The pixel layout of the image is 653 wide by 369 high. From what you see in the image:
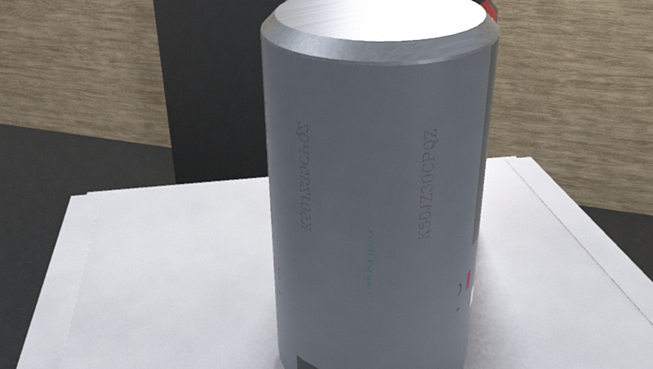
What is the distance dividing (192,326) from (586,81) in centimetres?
267.1

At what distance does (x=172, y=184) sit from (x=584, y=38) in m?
1.783

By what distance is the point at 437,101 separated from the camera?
17.8 centimetres

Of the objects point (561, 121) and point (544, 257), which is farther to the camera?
point (561, 121)

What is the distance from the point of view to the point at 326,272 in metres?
0.203

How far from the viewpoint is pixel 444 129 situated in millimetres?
183

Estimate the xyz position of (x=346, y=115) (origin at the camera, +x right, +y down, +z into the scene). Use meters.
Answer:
(0.005, -0.017, 0.179)

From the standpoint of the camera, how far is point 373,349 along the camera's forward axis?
0.212 m

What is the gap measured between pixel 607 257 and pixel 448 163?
150 millimetres

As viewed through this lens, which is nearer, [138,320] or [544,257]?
[138,320]

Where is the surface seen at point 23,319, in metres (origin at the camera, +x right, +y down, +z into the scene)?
(-0.980, 0.437, 2.307)

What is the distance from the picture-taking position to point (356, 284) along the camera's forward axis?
202mm

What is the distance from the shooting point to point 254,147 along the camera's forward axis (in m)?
2.396

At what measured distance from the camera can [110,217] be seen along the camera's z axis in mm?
341

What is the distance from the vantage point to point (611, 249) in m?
0.310

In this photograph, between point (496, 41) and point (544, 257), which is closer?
point (496, 41)

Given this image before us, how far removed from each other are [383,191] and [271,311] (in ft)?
0.350

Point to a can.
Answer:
[376,177]
